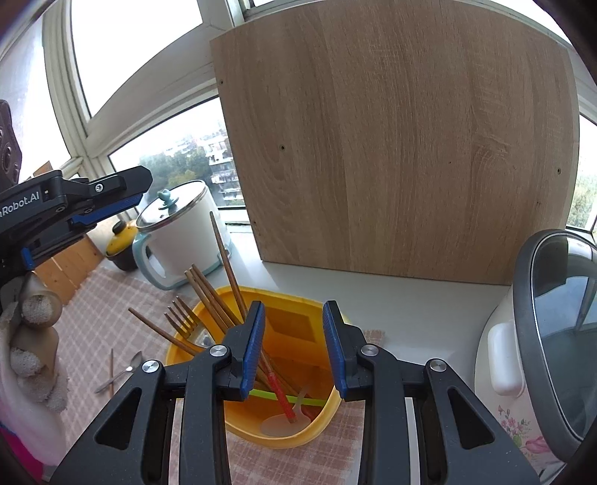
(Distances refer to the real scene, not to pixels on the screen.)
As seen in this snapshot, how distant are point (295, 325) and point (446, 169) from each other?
251 millimetres

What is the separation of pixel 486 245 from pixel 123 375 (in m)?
0.638

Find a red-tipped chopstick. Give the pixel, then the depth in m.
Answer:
(277, 388), 0.180 m

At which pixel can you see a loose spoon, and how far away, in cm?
(123,371), 29.0 cm

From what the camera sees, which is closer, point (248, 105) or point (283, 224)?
point (248, 105)

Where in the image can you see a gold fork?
(182, 317)

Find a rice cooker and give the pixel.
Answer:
(541, 354)

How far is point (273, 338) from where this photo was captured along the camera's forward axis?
0.251 metres

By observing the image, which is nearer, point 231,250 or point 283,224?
point 283,224

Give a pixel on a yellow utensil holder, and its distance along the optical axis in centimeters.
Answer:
(298, 302), 18.3 centimeters

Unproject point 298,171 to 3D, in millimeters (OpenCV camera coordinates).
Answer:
(6, -107, 306)

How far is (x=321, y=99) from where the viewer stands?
237 millimetres

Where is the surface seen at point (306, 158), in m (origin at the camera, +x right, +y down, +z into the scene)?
(0.016, -0.121, 0.291)

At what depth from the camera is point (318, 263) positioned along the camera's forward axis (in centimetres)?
38.8

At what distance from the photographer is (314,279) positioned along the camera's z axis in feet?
1.247

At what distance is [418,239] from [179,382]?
0.320 m

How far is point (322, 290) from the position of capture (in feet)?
1.172

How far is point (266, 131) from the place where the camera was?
28.9 centimetres

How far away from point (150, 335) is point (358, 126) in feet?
1.570

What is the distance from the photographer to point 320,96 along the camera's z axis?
236mm

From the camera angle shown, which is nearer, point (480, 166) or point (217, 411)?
point (217, 411)

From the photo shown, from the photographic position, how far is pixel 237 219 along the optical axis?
1.813 feet
